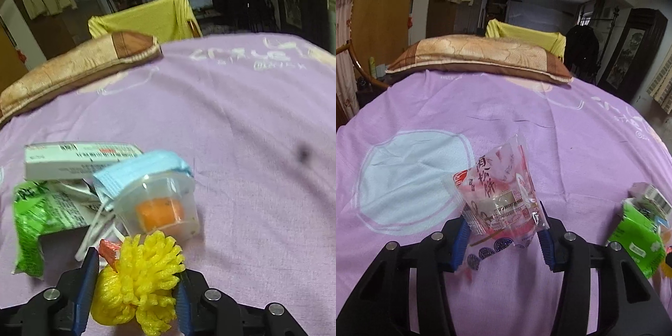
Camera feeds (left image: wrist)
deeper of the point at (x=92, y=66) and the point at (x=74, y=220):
The point at (x=92, y=66).
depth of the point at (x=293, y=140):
0.18 metres.
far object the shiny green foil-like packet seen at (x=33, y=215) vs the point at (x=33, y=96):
The point at (x=33, y=96).
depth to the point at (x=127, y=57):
0.50 metres.
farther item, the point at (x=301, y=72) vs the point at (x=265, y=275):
The point at (x=301, y=72).
